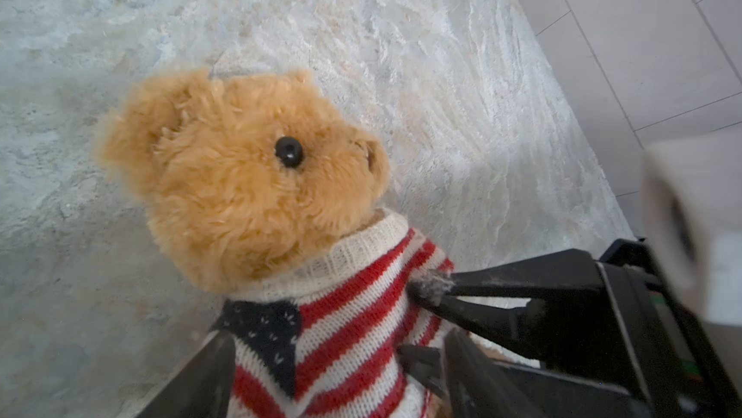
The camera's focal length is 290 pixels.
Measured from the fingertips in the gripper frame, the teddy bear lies 3.1 cm left, 3.4 cm up and 4.5 cm forward.
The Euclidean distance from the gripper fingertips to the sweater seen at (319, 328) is 2.9 cm.
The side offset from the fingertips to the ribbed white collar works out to 1.3 cm right.
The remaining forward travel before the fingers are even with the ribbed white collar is 4.9 cm.
